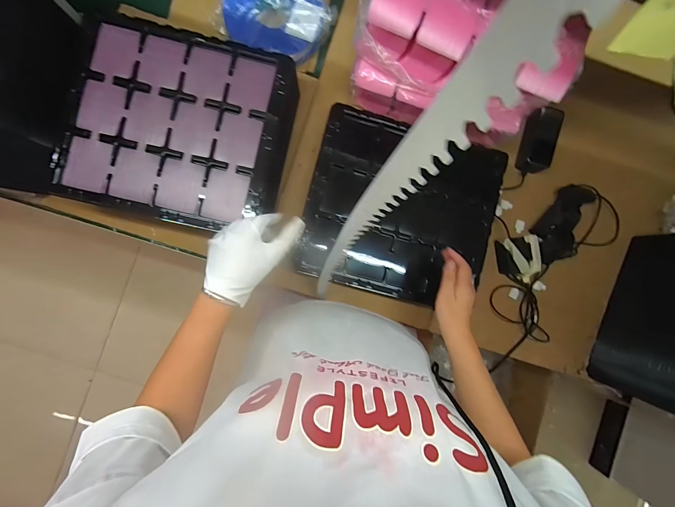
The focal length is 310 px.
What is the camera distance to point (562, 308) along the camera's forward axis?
69.3 centimetres

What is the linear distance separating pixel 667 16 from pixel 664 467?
63.22 inches

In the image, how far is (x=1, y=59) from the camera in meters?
0.525

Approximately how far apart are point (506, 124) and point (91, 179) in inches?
29.10

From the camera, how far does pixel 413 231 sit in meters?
0.618

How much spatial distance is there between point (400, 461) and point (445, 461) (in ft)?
0.116

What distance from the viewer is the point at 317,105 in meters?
0.670

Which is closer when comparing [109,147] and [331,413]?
[331,413]

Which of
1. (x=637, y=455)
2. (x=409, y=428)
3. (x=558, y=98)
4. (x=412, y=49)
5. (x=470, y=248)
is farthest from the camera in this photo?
(x=637, y=455)

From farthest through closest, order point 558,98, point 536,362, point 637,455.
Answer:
point 637,455 → point 536,362 → point 558,98

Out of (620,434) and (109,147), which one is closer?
(109,147)

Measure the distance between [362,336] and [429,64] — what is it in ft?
1.563

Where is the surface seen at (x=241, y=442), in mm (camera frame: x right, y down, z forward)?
(-72, 141, 231)

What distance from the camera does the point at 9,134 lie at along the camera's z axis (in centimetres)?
59.0

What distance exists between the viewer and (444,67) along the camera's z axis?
0.532m

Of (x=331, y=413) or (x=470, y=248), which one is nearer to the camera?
(x=331, y=413)

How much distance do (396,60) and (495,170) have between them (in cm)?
28.4

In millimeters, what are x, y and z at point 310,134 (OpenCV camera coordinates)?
(-60, -261, 678)

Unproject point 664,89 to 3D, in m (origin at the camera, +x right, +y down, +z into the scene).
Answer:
(0.741, -0.372, 0.698)

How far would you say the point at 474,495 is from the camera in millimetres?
219

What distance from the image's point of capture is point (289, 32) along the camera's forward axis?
0.641m

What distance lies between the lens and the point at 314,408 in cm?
25.7

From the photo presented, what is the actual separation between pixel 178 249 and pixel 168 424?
0.424 meters
